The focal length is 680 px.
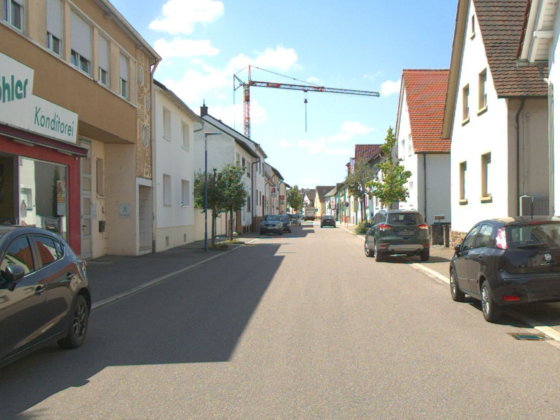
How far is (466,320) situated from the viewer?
32.7 ft

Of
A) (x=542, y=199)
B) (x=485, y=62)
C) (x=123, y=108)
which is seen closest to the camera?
(x=542, y=199)

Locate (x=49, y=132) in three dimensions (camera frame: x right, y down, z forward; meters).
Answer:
(-5.39, -1.73, 16.20)

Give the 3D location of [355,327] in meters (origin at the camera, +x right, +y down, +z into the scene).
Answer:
(1.04, 1.54, 9.29)

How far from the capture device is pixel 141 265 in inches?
837

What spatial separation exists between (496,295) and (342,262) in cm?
1191

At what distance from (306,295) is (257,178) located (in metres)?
49.7

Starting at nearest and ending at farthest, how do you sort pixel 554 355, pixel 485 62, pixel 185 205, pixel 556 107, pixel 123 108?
1. pixel 554 355
2. pixel 556 107
3. pixel 485 62
4. pixel 123 108
5. pixel 185 205

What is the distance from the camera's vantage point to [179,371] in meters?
6.89

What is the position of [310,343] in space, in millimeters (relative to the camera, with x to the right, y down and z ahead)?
(369, 1532, 8104)

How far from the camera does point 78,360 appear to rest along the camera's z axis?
25.2ft

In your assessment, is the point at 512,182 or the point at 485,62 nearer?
the point at 512,182

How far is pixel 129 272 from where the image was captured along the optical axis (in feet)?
62.0

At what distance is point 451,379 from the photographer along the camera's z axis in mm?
6316

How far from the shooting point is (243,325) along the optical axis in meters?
9.57

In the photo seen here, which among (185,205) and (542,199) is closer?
(542,199)

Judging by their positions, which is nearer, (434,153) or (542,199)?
(542,199)

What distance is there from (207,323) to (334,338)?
236 cm

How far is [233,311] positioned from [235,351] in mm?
3409

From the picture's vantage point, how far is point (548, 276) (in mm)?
9512

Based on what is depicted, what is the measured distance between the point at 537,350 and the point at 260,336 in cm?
339

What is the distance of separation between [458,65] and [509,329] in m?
18.4

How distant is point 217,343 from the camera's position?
830 cm
